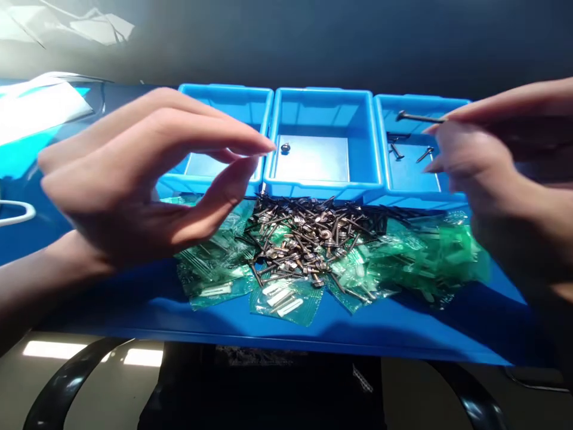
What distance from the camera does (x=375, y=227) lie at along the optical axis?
18.2cm

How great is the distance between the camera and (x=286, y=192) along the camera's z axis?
0.641 feet

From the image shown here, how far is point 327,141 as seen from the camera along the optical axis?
228mm

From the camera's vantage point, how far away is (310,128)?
242 millimetres

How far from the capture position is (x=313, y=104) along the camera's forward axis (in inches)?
8.21

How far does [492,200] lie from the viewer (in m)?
0.09

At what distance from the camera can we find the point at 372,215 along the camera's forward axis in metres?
0.19

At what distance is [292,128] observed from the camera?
244 mm

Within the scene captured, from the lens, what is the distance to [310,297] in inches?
6.61
